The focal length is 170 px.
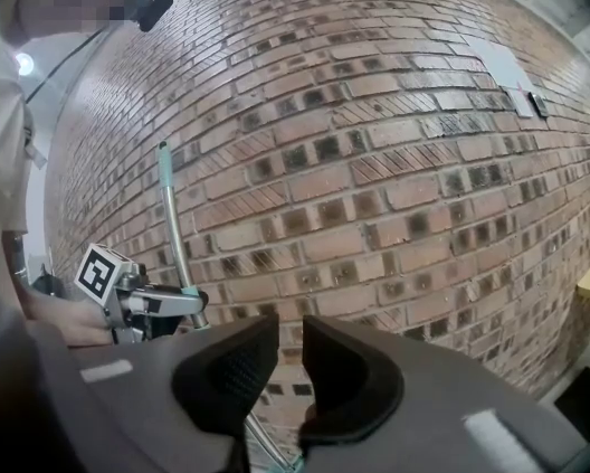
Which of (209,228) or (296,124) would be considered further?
(209,228)

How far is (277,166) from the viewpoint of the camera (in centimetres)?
32.3

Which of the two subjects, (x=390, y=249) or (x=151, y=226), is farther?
(x=151, y=226)

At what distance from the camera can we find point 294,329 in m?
0.34

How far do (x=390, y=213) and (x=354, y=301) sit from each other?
18.3cm

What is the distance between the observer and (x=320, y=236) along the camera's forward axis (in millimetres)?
318

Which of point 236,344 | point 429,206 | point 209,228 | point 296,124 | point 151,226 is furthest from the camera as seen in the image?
point 151,226

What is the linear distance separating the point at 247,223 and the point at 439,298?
0.43 metres

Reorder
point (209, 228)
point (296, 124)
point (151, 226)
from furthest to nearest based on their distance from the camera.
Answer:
point (151, 226), point (209, 228), point (296, 124)

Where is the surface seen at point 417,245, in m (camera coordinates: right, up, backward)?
(0.234, -0.018, -0.284)

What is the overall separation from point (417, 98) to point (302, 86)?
25.3 centimetres

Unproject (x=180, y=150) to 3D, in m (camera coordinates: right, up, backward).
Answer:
(-0.307, 0.232, -0.370)

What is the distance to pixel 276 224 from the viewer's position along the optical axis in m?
0.33

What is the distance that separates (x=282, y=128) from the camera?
31.5 cm

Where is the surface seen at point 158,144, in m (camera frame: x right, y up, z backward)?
(-0.416, 0.280, -0.388)

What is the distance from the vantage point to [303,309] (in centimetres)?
33.7

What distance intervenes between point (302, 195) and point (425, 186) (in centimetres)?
24.1

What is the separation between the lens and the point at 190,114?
0.36 m

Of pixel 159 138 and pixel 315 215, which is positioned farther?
pixel 159 138

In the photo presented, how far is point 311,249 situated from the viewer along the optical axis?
1.062ft

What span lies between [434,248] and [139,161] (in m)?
0.85

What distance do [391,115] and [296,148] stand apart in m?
0.21

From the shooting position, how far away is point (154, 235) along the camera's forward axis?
16.08 inches
